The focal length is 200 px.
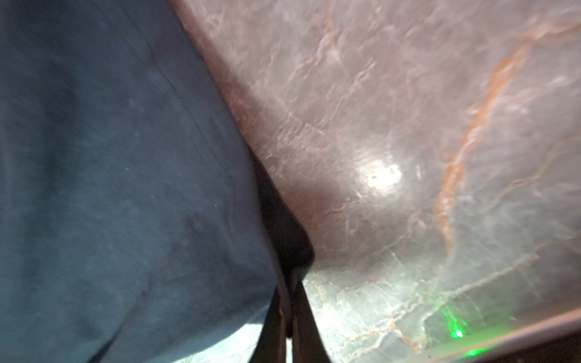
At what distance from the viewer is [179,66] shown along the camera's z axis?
8.6 centimetres

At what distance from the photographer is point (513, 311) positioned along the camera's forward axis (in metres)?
0.102

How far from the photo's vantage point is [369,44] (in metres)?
0.079

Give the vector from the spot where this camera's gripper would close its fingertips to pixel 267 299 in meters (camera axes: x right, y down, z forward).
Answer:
(-0.009, 0.010, 0.013)

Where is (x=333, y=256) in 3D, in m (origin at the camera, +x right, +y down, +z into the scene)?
(0.023, 0.037, 0.102)

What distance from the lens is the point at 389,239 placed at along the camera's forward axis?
0.316ft

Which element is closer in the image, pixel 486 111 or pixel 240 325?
pixel 486 111

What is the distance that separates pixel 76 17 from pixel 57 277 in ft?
0.405

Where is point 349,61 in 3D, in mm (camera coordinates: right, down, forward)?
(25, -43, 81)

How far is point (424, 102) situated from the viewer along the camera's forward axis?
0.267ft

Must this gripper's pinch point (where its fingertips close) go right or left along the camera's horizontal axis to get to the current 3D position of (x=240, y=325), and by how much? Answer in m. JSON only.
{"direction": "left", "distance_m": 0.025}

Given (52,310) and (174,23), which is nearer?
(174,23)

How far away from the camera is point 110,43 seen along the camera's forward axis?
3.36 inches

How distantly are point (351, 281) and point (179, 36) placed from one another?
0.429 ft

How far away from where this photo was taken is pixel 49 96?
0.092 meters

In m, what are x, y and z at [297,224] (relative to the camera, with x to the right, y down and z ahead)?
(0.005, 0.021, 0.099)

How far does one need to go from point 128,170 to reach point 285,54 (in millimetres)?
87

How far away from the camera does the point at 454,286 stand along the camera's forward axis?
0.322 ft

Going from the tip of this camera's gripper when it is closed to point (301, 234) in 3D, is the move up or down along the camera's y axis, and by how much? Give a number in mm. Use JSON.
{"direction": "up", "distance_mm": 24}

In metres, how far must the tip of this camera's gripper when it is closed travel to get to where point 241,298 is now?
0.029

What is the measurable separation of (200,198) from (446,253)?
0.118 m

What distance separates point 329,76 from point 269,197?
2.19 inches

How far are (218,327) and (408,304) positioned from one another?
10.3cm

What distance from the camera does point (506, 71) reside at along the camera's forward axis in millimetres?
76
